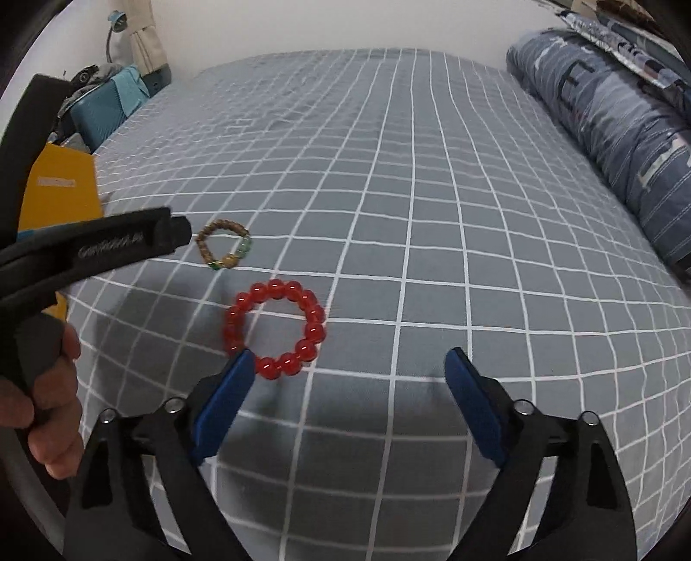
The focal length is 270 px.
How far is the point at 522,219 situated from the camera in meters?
0.240

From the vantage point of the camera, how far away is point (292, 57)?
65.8 cm

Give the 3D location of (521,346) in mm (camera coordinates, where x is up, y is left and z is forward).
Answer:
(-46, -119, 157)

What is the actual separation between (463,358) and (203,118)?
69.7 cm

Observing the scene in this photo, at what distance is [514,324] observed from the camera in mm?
168

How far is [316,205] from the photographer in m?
0.252

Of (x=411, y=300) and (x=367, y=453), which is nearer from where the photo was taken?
(x=367, y=453)

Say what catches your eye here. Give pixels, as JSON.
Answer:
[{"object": "red bead bracelet", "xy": [274, 329]}]

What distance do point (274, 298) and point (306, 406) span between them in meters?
0.082

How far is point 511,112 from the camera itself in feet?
1.522

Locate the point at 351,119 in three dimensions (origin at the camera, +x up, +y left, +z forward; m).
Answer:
(0.280, 0.002, 0.401)

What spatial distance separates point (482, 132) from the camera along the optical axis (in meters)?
0.387

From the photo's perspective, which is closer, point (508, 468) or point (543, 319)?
point (508, 468)

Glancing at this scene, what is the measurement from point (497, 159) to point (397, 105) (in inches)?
9.55

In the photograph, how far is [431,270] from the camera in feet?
0.654

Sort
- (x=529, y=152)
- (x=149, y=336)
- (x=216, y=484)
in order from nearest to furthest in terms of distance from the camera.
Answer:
(x=216, y=484), (x=149, y=336), (x=529, y=152)

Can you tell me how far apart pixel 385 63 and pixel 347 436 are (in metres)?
0.869

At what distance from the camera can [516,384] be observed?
141mm
